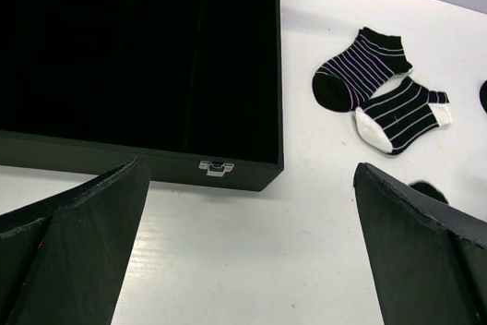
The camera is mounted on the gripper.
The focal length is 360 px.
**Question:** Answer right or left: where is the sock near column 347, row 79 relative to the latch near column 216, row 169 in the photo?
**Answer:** Right

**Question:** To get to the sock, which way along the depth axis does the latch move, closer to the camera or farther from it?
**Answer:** Farther

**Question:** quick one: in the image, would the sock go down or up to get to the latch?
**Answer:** Down

